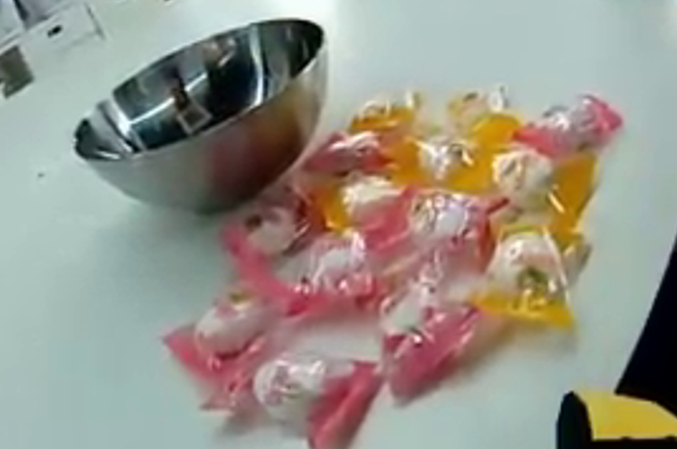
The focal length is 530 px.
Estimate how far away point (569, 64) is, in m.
0.383
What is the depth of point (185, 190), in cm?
32.9
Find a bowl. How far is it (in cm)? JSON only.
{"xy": [190, 152], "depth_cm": 30.3}
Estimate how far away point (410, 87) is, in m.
0.449
